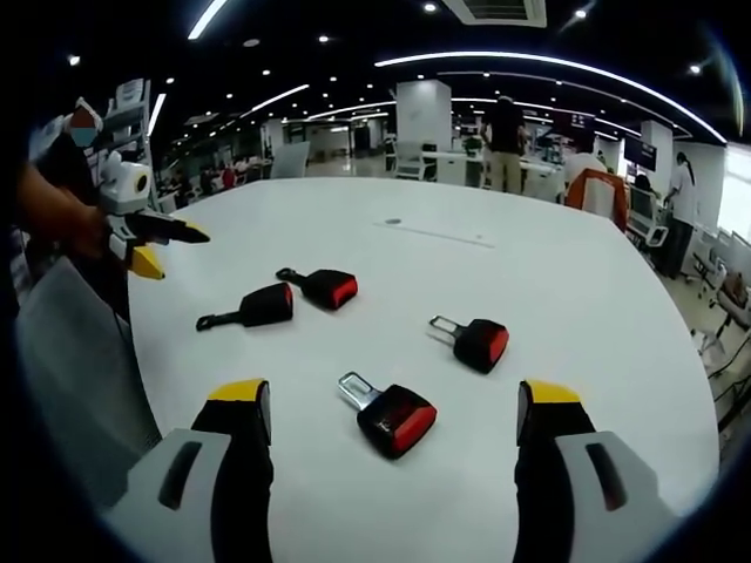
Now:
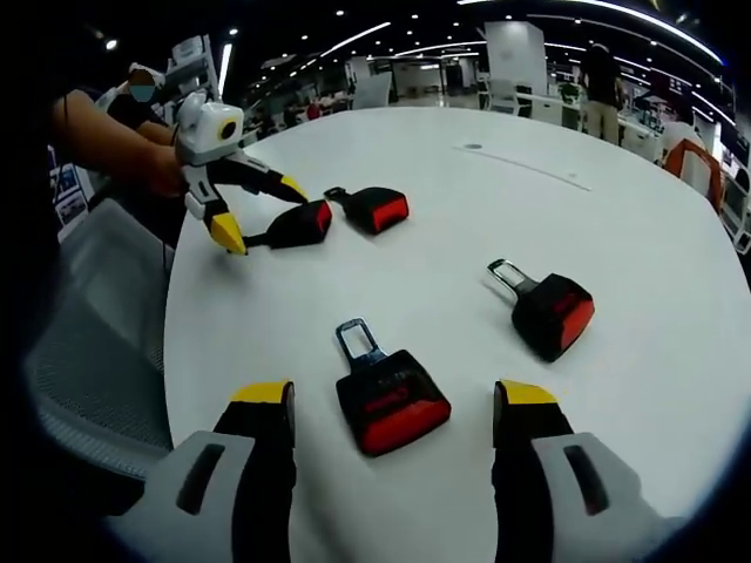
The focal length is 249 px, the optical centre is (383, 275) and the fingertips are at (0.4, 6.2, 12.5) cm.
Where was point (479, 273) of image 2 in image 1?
[423, 328]
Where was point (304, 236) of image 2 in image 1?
[275, 315]
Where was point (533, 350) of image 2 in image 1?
[473, 368]
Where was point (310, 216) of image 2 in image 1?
[278, 297]
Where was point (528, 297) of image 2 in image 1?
[462, 337]
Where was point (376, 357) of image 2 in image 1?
[375, 394]
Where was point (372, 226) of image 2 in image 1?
[332, 303]
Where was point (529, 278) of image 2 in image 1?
[460, 325]
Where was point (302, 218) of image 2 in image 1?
[272, 300]
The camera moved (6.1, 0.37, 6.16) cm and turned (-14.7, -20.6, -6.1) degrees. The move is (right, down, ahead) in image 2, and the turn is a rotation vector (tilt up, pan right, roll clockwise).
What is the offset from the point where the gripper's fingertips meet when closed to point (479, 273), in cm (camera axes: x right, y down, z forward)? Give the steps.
Match in image 1: (423, 328)
Lens distortion: too large to triangulate
Depth by eye ≈ 19.3 cm
Right of the camera ≈ 7.9 cm
Down from the camera ≈ -0.2 cm
Offset = (right, down, depth) − fingertips = (7.9, -0.2, 19.3) − (0.4, 6.2, 12.5) = (7.5, -6.4, 6.8) cm
Would the fingertips close on that exact spot? no
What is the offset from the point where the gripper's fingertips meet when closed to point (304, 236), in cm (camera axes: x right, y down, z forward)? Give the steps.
Match in image 1: (275, 315)
Lens distortion: too large to triangulate
Depth by eye ≈ 26.0 cm
Right of the camera ≈ -8.6 cm
Down from the camera ≈ -4.3 cm
Offset = (right, down, depth) − fingertips = (-8.6, -4.3, 26.0) − (0.4, 6.2, 12.5) = (-9.0, -10.5, 13.5) cm
Would the fingertips close on that exact spot? no
